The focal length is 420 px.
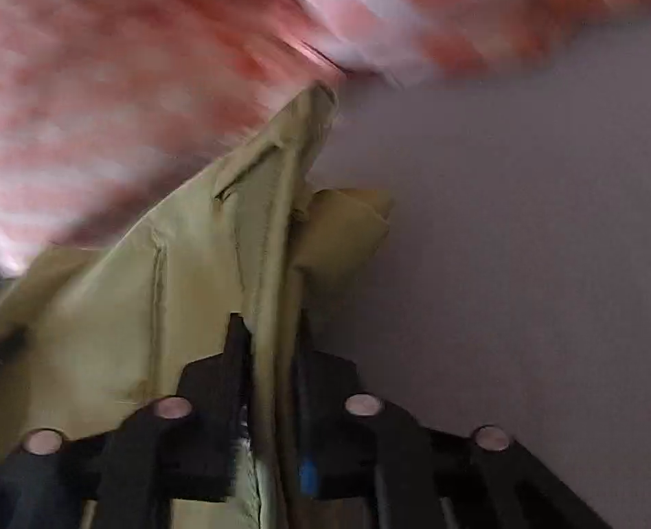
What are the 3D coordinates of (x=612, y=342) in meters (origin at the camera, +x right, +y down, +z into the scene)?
(0.081, 0.024, 0.097)

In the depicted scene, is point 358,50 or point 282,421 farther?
point 358,50

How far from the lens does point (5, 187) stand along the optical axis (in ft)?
0.983

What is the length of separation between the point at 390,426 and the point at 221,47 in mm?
252

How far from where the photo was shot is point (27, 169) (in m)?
0.284

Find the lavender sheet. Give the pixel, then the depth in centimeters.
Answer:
[576,287], 11.0 centimeters

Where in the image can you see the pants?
[145,293]

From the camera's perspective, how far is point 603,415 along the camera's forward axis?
9.1 centimetres

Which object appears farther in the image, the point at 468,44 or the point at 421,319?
the point at 468,44

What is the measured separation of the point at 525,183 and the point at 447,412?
0.258 feet

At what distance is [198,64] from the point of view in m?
0.241

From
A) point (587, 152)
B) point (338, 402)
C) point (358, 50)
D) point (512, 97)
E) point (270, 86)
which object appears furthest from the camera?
point (270, 86)

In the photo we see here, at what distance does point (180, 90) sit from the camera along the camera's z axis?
24.0cm

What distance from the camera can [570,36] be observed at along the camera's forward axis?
13.6 cm

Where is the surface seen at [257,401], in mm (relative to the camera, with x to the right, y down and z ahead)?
(-16, 34, 98)

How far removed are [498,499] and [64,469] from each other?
0.253 ft

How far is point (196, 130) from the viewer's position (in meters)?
0.249

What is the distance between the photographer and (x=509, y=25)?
0.147 metres

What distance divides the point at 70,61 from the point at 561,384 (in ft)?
1.138
